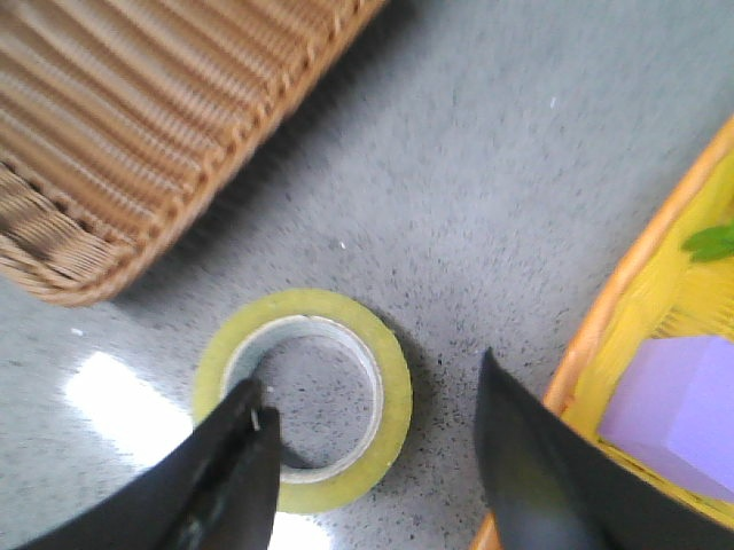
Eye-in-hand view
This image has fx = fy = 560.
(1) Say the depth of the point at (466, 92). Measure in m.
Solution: 0.382 meters.
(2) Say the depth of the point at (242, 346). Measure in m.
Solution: 0.287 meters.
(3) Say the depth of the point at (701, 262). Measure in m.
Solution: 0.334 meters.
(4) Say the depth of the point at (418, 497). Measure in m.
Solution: 0.314 meters.
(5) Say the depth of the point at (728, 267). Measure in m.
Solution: 0.340 meters.
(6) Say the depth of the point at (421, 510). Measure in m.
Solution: 0.313 meters.
